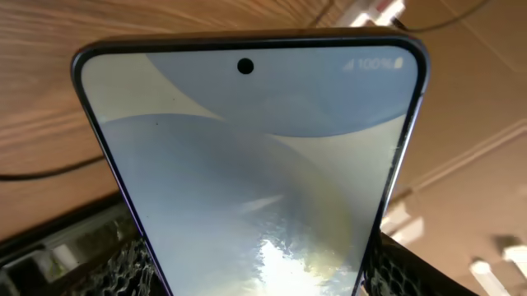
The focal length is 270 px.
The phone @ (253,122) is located 50 mm from the end effector's fingertips.
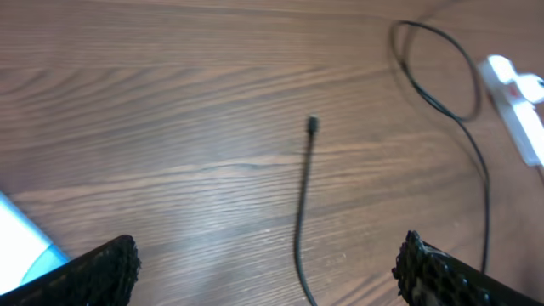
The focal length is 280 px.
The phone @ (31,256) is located 235 mm from the end effector's fingertips.
